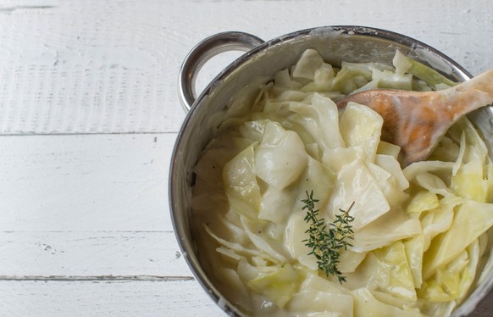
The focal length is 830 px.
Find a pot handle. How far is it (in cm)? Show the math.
Position in the image: (207, 54)
Opposite edges: (178, 87), (243, 32)
Apparent size = sqrt((243 - 178)^2 + (87 - 32)^2) = 85 px
True size ≈ 5.6 cm
Distance = focal length * true size / apparent size = 830 * 5.6 / 85 = 54.7 cm
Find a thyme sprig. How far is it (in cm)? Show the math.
Position in the image: (327, 236)
Opposite edges: (312, 191), (340, 283)
Apparent size = sqrt((340 - 312)^2 + (283 - 191)^2) = 96 px
True size ≈ 6.0 cm
Distance = focal length * true size / apparent size = 830 * 6.0 / 96 = 51.9 cm
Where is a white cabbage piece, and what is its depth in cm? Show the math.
Position in the image: (242, 183)
Opposite edges: (240, 152), (246, 215)
Apparent size = sqrt((246 - 240)^2 + (215 - 152)^2) = 63 px
True size ≈ 4.2 cm
Distance = focal length * true size / apparent size = 830 * 4.2 / 63 = 55.3 cm
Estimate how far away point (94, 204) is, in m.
0.615
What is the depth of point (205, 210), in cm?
55.1
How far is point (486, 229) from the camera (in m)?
0.510
